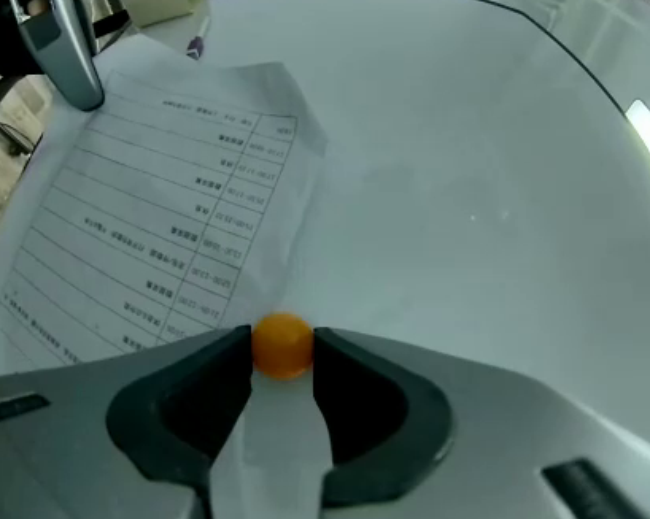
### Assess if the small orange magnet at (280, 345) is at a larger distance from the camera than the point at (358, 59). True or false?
false

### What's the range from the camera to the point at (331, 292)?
approx. 12.2 centimetres

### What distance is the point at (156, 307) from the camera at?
approx. 10.7 centimetres

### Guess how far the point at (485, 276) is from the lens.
approx. 13.4 centimetres

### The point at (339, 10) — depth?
approx. 22.1 centimetres

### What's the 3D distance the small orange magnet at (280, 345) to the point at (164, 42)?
approx. 37.2 centimetres

